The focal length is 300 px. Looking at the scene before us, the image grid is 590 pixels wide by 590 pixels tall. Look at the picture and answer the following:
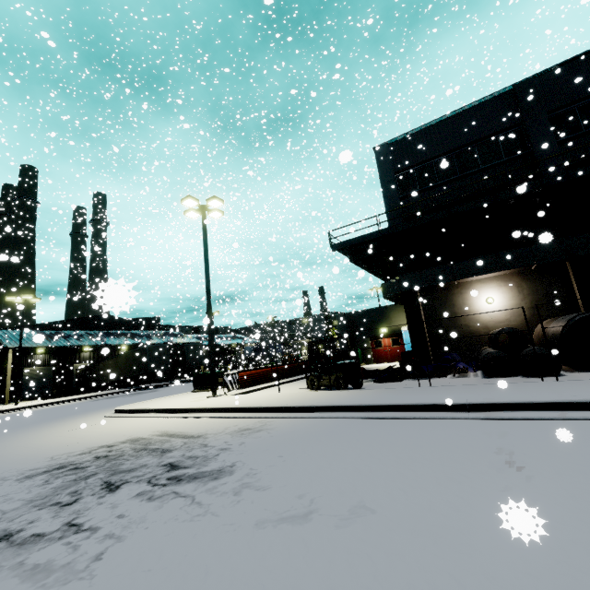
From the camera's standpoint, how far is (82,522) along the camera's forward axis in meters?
3.76

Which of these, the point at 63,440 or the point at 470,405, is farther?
the point at 63,440

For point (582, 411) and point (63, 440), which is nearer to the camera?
point (582, 411)

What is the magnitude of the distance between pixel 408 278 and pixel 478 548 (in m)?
16.0

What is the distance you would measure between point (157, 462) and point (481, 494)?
18.3 feet

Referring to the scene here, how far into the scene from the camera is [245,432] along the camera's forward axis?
7445mm

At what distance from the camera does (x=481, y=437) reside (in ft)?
16.8

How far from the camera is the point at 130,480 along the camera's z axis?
16.5 ft

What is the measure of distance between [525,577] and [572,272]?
1742 centimetres

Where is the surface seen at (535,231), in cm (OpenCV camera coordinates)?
(1266, -333, 1555)

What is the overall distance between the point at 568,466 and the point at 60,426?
16.1 m

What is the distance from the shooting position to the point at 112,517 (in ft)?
12.4

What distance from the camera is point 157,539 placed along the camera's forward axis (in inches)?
125

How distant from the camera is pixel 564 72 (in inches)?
616

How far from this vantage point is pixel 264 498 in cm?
383

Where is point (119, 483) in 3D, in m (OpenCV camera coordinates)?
(-2.96, 3.18, 4.97)

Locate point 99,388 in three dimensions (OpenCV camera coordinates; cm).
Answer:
(-2443, 1167, 3678)

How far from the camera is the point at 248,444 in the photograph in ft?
20.8

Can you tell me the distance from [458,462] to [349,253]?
54.9ft

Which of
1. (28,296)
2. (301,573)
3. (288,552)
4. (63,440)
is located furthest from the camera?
(28,296)

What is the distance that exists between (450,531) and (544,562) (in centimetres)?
69

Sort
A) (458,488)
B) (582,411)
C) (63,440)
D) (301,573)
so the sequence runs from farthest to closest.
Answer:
(63,440) > (582,411) > (458,488) > (301,573)

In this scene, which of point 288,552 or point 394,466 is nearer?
point 288,552
